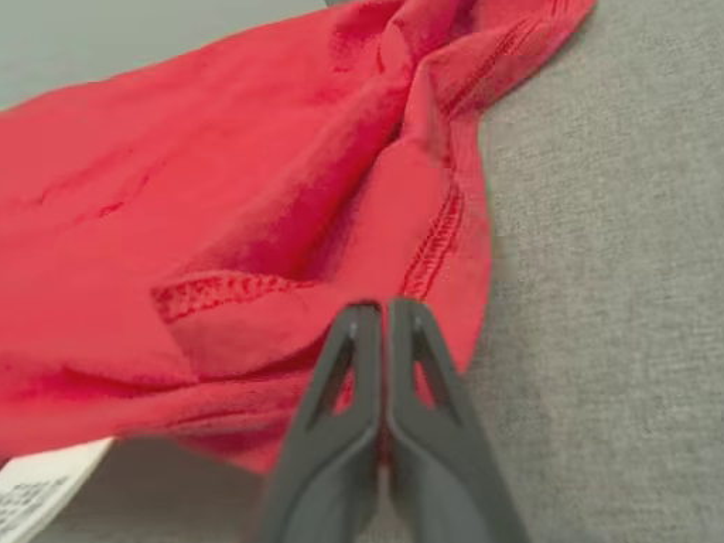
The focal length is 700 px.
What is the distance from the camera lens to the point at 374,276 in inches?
6.43

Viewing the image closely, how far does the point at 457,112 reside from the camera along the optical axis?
0.244 metres

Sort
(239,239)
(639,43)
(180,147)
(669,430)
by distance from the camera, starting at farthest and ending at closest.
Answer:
1. (180,147)
2. (639,43)
3. (239,239)
4. (669,430)

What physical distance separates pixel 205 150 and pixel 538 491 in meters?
0.210

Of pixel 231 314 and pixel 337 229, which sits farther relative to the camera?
pixel 337 229

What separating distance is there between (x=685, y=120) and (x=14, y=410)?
20.0cm

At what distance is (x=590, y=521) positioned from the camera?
139mm

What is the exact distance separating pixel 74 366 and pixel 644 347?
0.135 meters

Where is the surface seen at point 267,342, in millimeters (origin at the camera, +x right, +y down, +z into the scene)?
(-20, 15, 150)

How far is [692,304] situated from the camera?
16.0 centimetres

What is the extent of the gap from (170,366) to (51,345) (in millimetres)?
38

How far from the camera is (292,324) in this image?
0.150 m

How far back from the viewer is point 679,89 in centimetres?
21.4

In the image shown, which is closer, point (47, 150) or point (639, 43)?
point (639, 43)

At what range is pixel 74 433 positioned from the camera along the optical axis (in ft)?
0.502

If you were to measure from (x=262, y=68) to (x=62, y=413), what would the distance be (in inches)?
8.19

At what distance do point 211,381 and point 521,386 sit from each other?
7.2 cm

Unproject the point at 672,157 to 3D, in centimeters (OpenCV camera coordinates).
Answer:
(8.7, -3.2, 19.5)

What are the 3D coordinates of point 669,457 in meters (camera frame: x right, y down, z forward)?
(0.061, 0.037, 0.140)

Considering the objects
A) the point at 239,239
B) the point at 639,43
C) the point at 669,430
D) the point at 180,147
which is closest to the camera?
the point at 669,430

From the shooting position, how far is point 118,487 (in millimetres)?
196

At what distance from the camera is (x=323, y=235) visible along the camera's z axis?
19.3 cm

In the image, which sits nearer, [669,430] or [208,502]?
[669,430]
